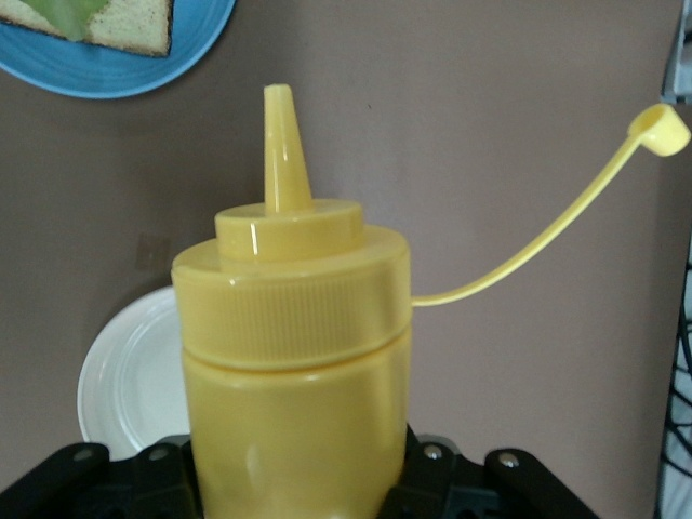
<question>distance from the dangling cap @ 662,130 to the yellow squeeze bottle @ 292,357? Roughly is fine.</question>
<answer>14 centimetres.</answer>
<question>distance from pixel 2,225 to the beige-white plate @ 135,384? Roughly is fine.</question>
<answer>15 centimetres.</answer>
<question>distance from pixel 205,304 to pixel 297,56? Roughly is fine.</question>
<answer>28 centimetres.</answer>
